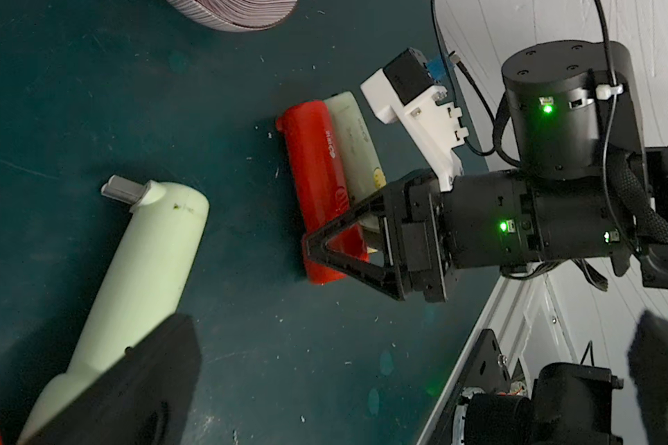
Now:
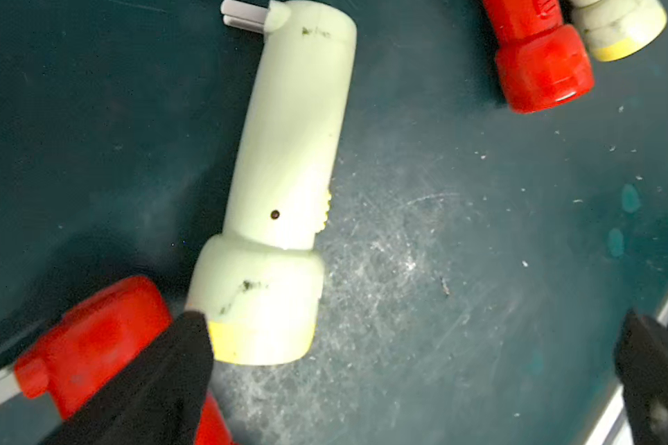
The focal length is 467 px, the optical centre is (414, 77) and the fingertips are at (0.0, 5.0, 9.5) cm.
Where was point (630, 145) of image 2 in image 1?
[389, 317]
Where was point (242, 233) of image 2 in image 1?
[92, 367]
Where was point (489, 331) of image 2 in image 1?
out of view
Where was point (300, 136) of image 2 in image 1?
[156, 288]
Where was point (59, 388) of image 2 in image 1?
out of view
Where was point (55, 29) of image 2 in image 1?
out of view
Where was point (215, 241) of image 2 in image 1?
[60, 378]
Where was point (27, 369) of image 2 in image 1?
out of view
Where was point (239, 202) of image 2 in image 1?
[93, 340]
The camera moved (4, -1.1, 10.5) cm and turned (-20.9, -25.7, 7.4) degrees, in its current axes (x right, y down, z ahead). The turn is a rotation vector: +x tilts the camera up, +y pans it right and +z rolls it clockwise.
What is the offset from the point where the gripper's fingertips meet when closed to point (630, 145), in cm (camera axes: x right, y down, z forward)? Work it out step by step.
Match in image 1: (389, 317)
Lens distortion: small, but non-square pixels can throw off triangulation
Depth ~ 30.9 cm
Right of the camera ~ 14.4 cm
Down from the camera ~ 4.2 cm
From the fingertips = (right, down, depth) - fingertips = (14.4, 4.2, 30.9) - (0.0, 5.0, 9.5) = (14.4, -0.8, 21.4) cm
Is that point where the fingertips would close? no
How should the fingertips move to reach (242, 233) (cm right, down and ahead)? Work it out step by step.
Match in image 1: (92, 367)
Lens distortion: small
Corrected for the turn = (92, 367) rotated by (20.9, 25.7, -7.4) degrees = (382, 158)
Disparity in x = 382 - 242 = 140 px
Pixels from centre = 382 - 414 = -32 px
Depth = (focal length * move right - pixels from centre * move ahead) / disparity = (467 * 4 - (-32) * 10.5) / 140 = (1868 - (-336)) / 140 = 2204 / 140 = 15.7 cm
Right of the camera ~ -5.8 cm
Down from the camera ~ 5.0 cm
From the fingertips = (right, down, depth) - fingertips = (-5.8, 5.0, 15.7) - (0.0, 5.0, 9.5) = (-5.8, 0.0, 6.2) cm
Is that point where the fingertips would close? no
